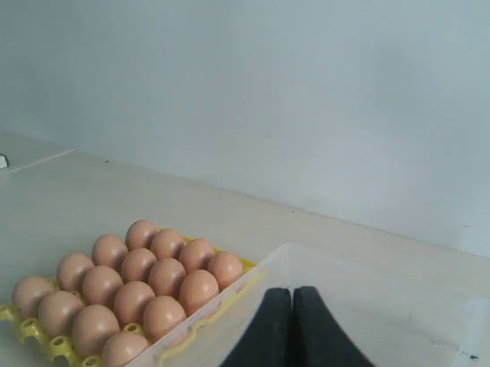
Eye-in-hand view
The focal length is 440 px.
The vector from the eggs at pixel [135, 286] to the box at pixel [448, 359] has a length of 13.2in.
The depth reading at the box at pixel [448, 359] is 18.5in.
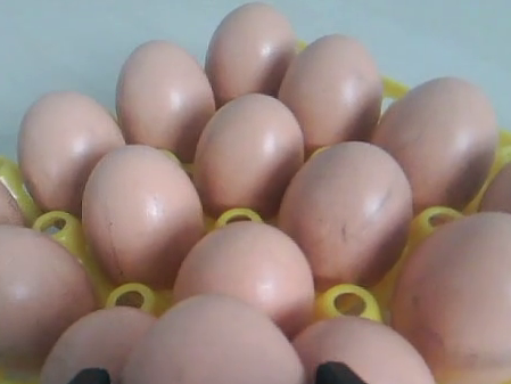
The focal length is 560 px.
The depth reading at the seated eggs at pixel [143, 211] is 7.1in.
